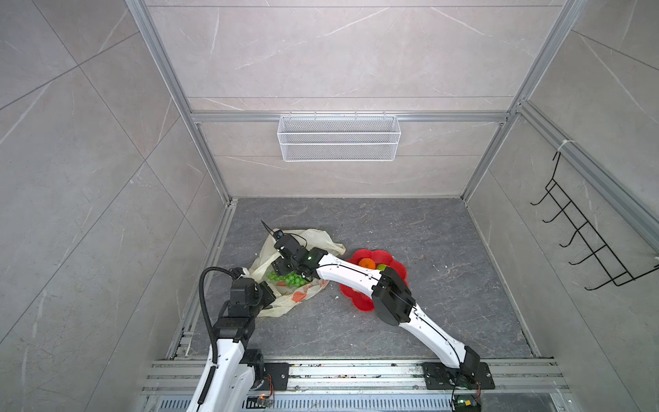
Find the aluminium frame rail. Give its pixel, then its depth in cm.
(231, 203), 123.9 cm
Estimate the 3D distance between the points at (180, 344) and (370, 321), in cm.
64.3
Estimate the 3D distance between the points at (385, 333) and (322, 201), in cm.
64.4
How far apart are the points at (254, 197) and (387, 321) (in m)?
0.886
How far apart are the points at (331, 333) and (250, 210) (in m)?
0.671
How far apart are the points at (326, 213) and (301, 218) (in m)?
0.115
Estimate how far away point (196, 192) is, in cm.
101.2
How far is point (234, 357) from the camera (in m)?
0.528
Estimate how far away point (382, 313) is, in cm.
62.1
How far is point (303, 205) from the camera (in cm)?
120.2
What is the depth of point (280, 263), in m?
0.845
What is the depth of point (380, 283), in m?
0.619
